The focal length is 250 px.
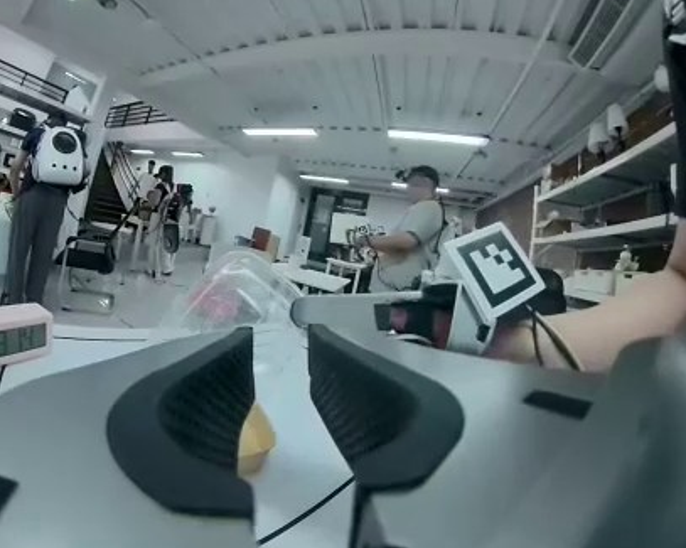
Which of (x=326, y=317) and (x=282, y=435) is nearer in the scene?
(x=326, y=317)

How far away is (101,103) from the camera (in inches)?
71.57

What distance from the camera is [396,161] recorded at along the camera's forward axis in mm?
4558

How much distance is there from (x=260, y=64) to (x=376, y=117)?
5.911ft

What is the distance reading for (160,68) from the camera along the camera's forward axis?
201.9cm

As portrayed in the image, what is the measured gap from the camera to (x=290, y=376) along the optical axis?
1.709ft

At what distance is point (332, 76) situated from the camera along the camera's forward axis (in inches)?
89.68

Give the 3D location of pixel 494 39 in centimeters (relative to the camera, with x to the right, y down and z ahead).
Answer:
(135.3, -172.3, 142.1)

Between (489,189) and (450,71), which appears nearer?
(450,71)

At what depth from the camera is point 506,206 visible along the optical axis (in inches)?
176.64

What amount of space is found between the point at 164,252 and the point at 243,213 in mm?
1590

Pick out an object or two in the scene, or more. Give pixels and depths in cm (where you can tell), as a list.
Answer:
- clear film [233, 292]
- tan food [251, 440]: 29.8 cm

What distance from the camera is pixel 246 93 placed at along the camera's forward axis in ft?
8.897

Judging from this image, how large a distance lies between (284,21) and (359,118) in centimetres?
192.8

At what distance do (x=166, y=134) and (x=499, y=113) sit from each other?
17.337ft

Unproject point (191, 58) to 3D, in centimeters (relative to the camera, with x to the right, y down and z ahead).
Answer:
(-166.1, -244.4, 187.6)

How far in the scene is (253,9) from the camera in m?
1.303

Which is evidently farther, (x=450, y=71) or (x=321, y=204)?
(x=321, y=204)
